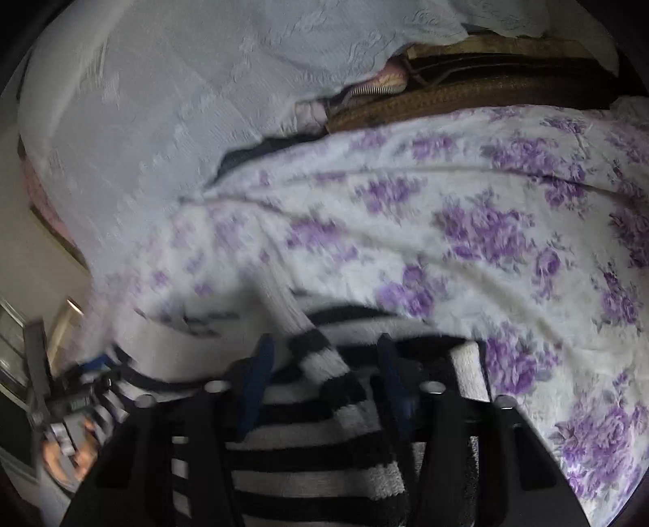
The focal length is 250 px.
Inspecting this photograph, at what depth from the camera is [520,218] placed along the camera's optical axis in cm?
13.0

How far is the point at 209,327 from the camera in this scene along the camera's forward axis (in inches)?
8.58

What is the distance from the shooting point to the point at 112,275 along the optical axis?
0.673 m

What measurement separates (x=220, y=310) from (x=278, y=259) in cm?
7.7

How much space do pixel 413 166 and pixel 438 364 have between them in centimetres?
16.8

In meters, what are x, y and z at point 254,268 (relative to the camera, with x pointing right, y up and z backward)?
(-0.073, 0.006, -0.248)

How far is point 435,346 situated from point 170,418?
0.113m

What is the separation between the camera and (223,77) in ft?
1.133

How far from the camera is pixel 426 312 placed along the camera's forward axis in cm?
14.3

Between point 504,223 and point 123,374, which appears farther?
point 123,374

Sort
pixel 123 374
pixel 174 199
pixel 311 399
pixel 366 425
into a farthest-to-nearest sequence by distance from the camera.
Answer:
pixel 174 199, pixel 123 374, pixel 311 399, pixel 366 425

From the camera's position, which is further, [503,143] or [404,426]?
[503,143]

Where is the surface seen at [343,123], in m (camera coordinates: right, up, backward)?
(0.031, 0.266, -0.379)

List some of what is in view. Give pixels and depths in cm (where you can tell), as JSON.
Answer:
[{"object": "floral bedspread", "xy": [486, 243], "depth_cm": 13.8}, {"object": "pale lace cover", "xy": [183, 101]}]

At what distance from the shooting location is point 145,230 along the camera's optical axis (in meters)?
0.641

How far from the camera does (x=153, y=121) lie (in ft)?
1.338

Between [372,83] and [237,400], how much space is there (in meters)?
0.460

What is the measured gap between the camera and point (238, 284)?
0.243 meters
